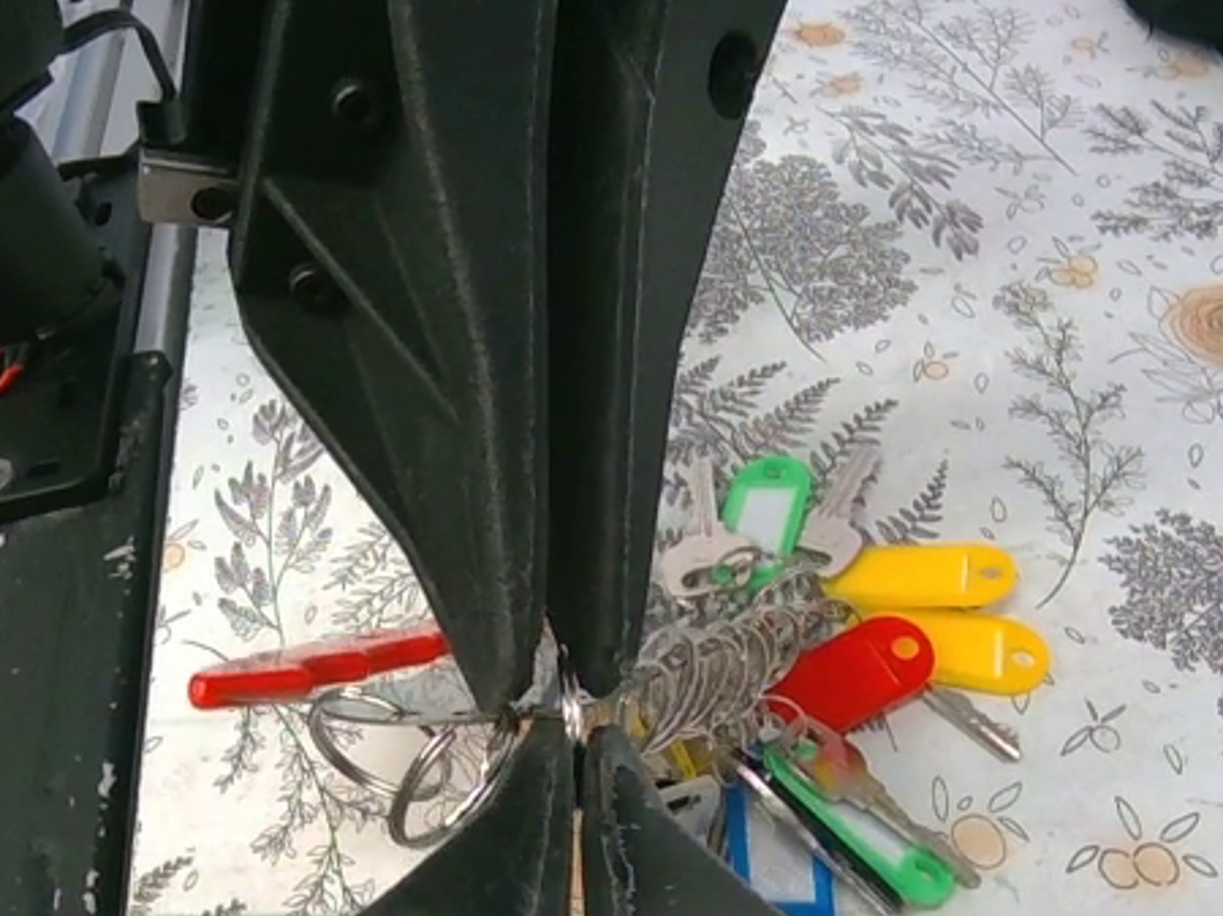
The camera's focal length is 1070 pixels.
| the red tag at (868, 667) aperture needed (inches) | 0.8 |
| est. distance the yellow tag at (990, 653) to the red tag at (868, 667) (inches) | 1.2 |
